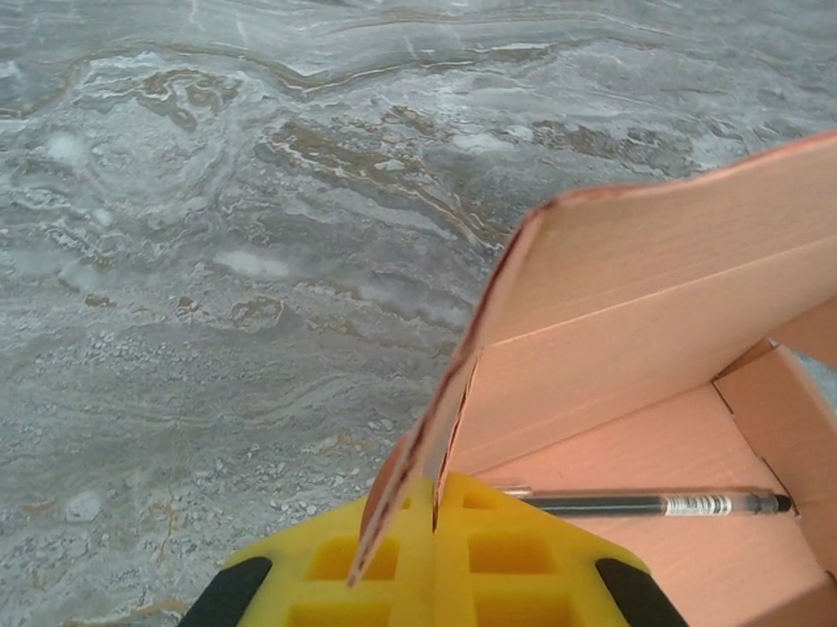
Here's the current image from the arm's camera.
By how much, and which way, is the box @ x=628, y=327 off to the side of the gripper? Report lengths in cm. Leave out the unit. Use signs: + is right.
+4.5
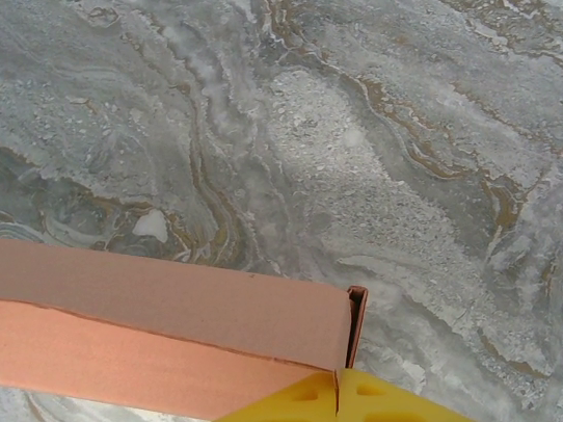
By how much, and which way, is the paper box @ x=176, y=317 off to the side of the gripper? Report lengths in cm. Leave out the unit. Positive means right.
-4.1
